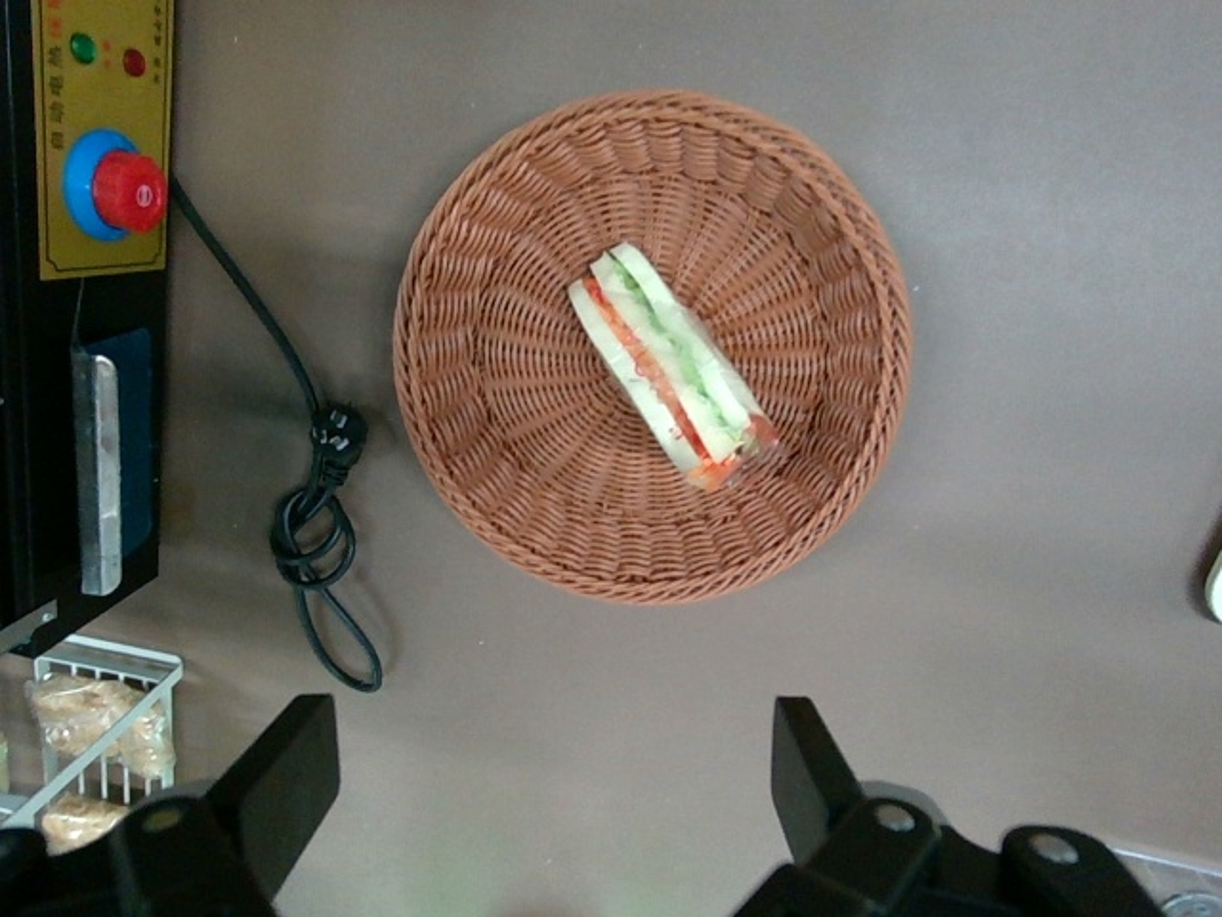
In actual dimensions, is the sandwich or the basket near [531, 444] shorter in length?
The sandwich.
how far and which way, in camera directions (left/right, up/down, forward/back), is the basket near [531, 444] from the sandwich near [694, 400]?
9.4 centimeters to the left, then 1.8 centimeters down, then 12.6 centimeters forward.
